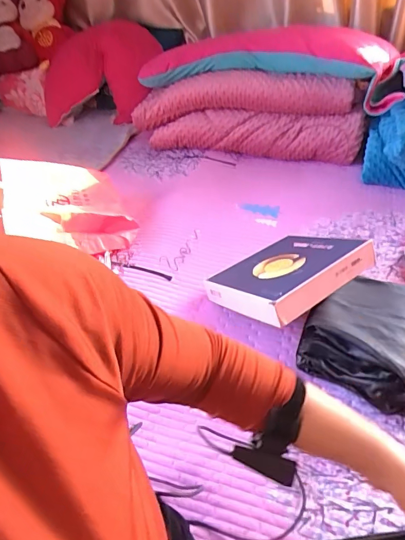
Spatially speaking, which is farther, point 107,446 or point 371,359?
point 371,359

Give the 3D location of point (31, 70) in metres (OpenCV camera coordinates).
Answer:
(-0.677, -0.786, 1.551)

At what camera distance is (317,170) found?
1.27 m

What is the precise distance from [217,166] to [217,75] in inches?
11.21

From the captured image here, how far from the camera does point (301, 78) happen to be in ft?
3.93

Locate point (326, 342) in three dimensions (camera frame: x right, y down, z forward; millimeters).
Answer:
(208, 122, 661)

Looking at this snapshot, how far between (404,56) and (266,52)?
0.40 metres

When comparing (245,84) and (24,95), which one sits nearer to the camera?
(245,84)

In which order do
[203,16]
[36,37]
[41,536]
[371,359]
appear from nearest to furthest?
[41,536], [371,359], [203,16], [36,37]

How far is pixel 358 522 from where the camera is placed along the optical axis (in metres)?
0.54

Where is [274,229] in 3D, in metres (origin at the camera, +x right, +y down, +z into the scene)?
(0.193, -0.109, 1.059)

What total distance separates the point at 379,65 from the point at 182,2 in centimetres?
71.8

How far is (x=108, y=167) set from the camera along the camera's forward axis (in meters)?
1.31

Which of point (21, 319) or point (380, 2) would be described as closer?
point (21, 319)

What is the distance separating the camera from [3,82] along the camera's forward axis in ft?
5.25

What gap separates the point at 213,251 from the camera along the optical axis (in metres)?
0.98

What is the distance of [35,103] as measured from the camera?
5.274 feet

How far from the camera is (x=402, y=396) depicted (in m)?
0.59

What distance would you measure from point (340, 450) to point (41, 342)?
341 mm

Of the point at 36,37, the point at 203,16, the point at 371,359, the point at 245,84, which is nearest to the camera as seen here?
the point at 371,359

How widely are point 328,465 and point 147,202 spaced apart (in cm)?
84.7

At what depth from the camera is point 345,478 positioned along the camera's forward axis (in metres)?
0.59

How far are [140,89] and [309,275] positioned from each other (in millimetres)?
1041
